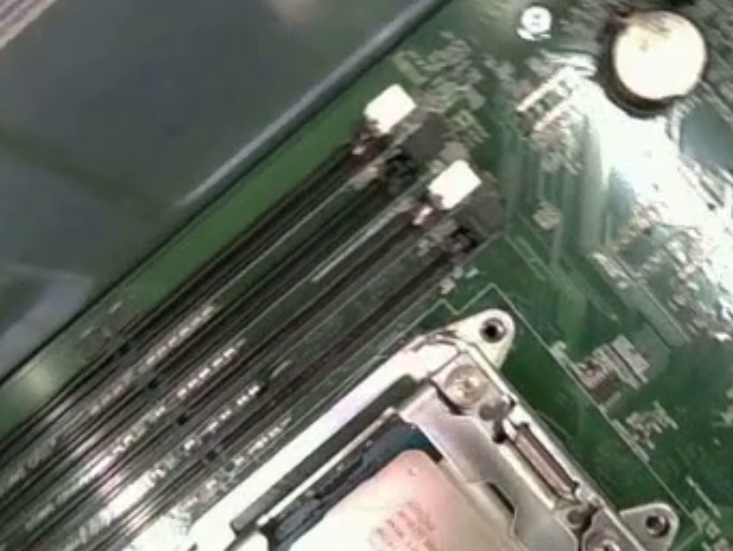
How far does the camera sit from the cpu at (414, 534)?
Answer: approximately 180mm
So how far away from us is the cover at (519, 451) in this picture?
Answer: approximately 182mm
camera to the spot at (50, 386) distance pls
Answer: approximately 191mm
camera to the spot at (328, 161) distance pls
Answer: approximately 189mm
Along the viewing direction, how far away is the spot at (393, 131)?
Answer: approximately 182mm
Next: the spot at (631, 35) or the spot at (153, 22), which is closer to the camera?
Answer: the spot at (153, 22)
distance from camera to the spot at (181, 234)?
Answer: approximately 193mm
